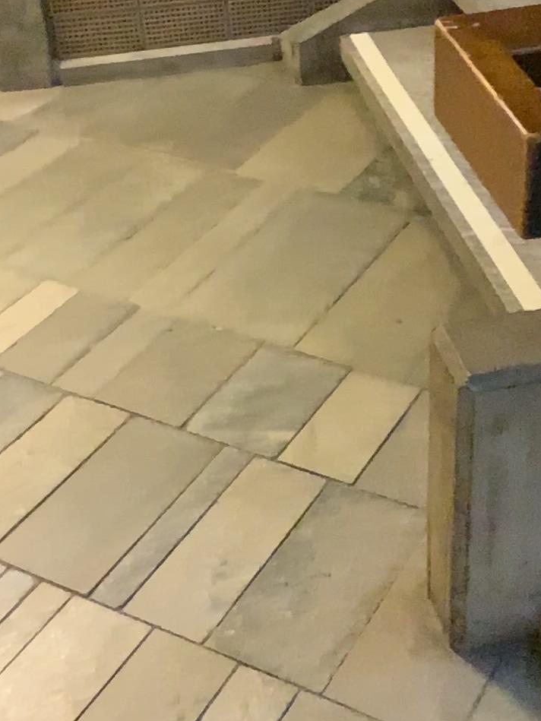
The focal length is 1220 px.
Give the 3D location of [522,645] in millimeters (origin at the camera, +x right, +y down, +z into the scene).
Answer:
(368, 416, 1783)

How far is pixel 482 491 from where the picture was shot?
1617 mm

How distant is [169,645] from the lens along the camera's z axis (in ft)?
6.08

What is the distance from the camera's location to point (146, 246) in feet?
9.19

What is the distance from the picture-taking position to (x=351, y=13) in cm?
350

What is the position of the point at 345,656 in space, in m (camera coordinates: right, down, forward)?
(0.11, 0.43, 1.81)

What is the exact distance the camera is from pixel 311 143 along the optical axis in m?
3.18

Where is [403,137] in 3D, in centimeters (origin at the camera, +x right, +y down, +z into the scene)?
(32, -54, 292)

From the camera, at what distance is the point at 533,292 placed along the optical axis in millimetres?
2165

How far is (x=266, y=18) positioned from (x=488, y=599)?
231cm

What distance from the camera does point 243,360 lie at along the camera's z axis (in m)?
2.42

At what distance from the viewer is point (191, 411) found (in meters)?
2.30

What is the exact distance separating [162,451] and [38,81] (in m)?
1.71

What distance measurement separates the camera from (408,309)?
2.52m
